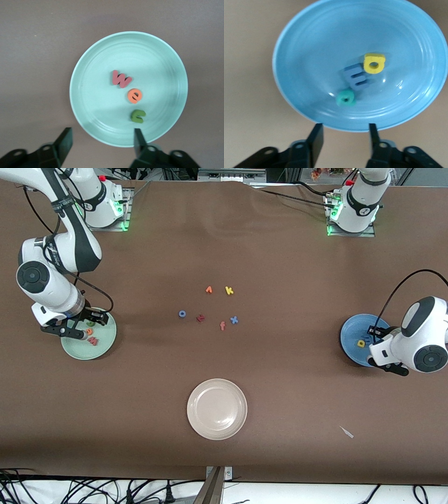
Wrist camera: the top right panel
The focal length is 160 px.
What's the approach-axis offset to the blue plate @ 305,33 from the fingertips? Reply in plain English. 7 millimeters more.
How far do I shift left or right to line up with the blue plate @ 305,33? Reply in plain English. Should be 41 millimeters to the left.
